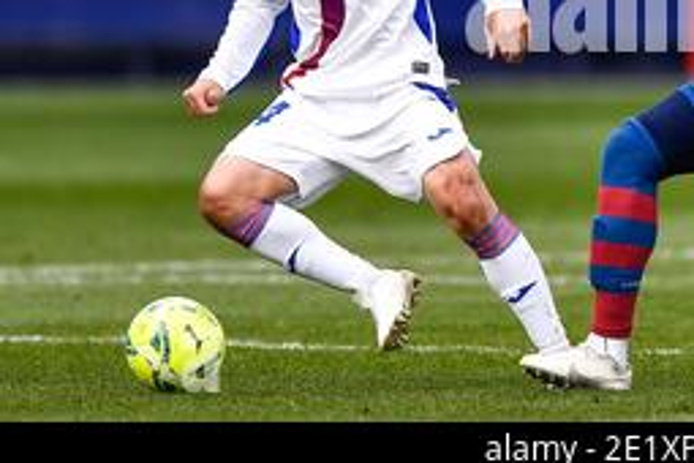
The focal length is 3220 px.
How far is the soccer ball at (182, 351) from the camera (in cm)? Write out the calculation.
Edges: (124, 344), (226, 344)
Real size ≈ 30.2 cm
Size in the image = 226 − 124 = 102 px
Distance = focal length × real size ÷ size in the image = 3220 × 30.2 ÷ 102 = 953.4 cm
